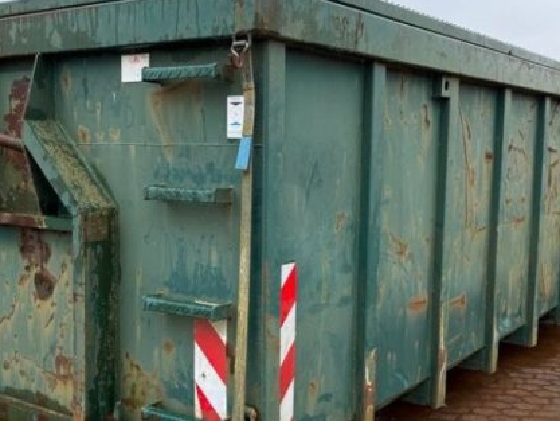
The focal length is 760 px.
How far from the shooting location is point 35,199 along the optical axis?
3009 mm

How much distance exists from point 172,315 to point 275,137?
0.75m

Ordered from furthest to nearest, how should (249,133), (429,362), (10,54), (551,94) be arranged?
(551,94)
(429,362)
(10,54)
(249,133)

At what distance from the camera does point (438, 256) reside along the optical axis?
3.72m

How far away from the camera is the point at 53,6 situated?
286 centimetres

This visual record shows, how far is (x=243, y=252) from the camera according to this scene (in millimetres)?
2462

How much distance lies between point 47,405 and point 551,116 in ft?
12.4

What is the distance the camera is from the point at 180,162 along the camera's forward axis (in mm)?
2639

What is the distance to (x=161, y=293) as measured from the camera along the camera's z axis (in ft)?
8.94

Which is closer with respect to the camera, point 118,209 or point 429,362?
point 118,209

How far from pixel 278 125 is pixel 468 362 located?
2648 mm

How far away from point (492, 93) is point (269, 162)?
2.22m

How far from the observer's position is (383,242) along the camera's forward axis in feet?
10.8

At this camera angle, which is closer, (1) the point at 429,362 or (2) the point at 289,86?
(2) the point at 289,86

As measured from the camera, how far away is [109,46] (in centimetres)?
269

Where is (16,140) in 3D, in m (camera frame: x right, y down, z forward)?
(-1.03, -0.27, 2.92)

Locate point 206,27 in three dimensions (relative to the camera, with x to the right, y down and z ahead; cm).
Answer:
(-24, -59, 244)

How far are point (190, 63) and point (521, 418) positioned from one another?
2.91 metres

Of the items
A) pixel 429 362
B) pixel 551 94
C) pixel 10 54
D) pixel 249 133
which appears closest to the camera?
pixel 249 133

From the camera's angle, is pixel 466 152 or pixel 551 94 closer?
pixel 466 152

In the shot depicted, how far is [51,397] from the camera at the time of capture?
10.1ft

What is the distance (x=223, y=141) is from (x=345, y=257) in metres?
0.78

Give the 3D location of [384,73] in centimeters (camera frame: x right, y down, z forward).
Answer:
(42, -56, 311)
